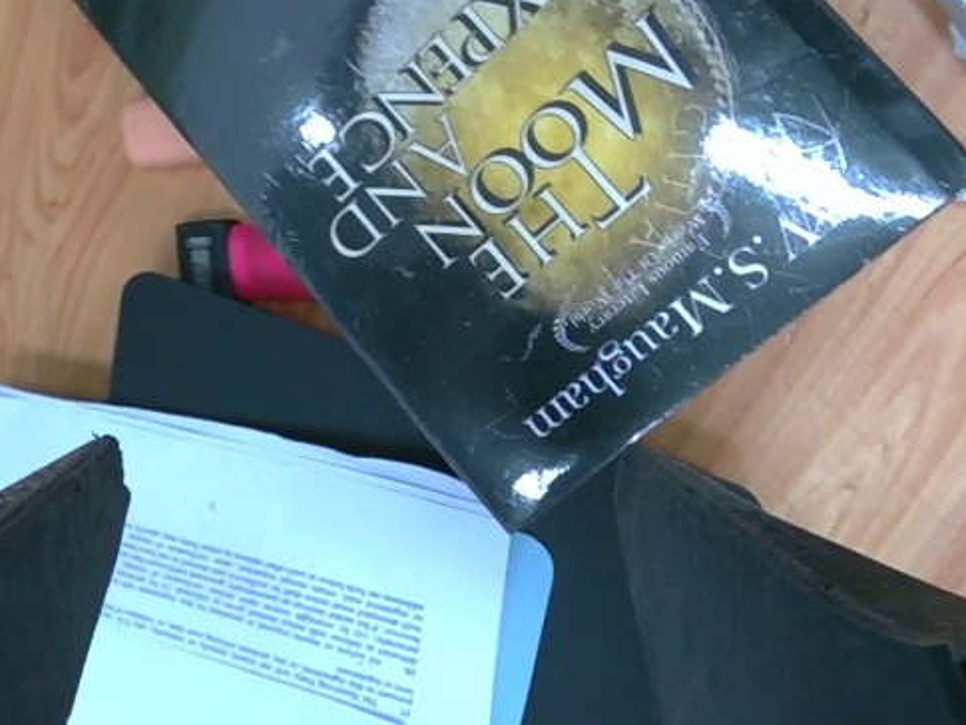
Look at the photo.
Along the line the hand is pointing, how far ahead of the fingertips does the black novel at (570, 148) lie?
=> ~108 mm
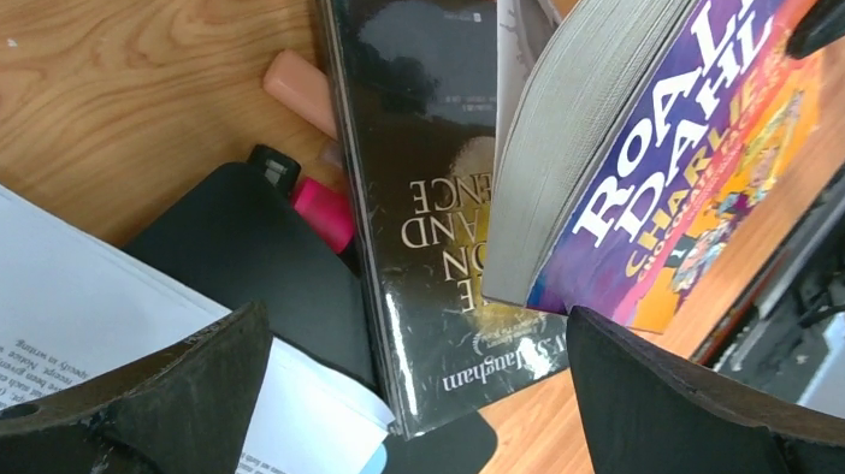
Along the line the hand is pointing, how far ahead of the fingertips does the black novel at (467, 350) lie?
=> ~48 mm
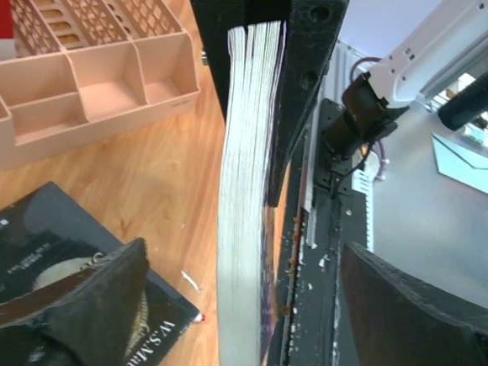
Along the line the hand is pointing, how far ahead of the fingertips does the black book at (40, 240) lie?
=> ~116 mm
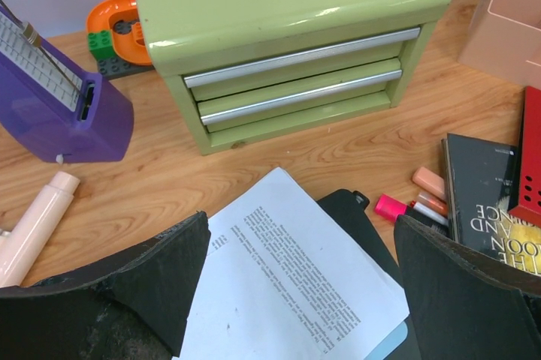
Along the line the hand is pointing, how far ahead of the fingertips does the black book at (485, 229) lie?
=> ~103 mm
